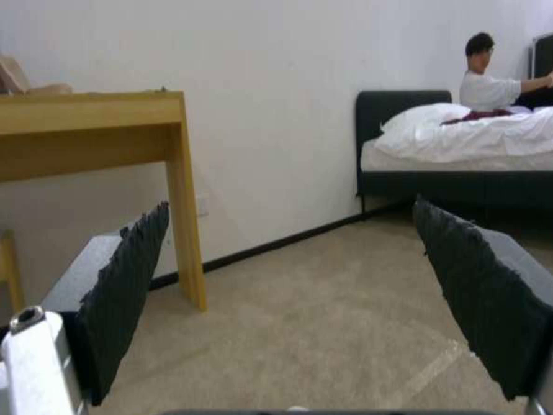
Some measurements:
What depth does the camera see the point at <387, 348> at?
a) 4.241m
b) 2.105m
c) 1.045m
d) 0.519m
c
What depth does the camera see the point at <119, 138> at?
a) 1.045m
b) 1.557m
b
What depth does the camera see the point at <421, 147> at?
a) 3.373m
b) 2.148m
b
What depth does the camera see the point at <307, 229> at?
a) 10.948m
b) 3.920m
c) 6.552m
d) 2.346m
d
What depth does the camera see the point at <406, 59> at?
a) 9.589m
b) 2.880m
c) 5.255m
b
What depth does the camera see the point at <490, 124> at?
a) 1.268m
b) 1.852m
b
